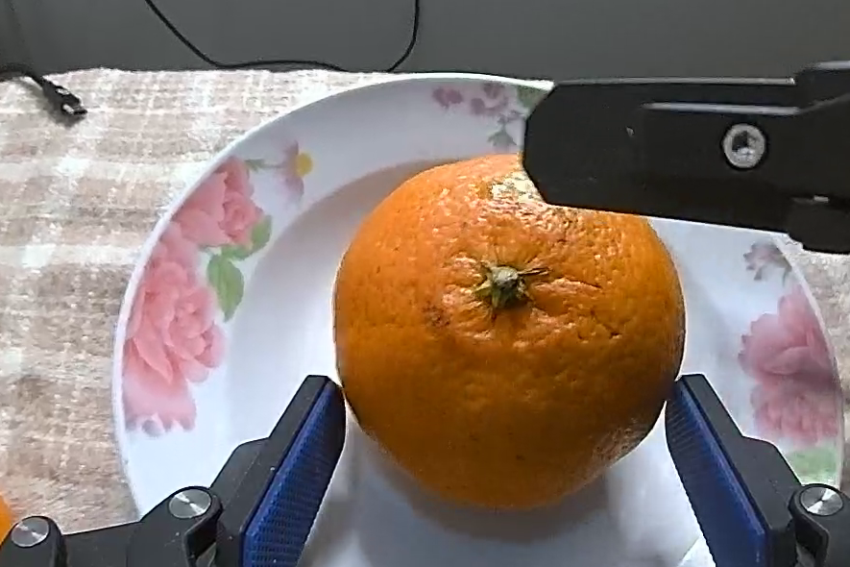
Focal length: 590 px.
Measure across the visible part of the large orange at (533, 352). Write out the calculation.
Real size ≈ 6.7 cm
Opposite edges: (342, 258), (657, 413)
Size in pixels = √((657 - 342)² + (413 - 258)²) = 351 px
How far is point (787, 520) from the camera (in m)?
0.069
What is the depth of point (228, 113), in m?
0.204
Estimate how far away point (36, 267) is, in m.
0.145
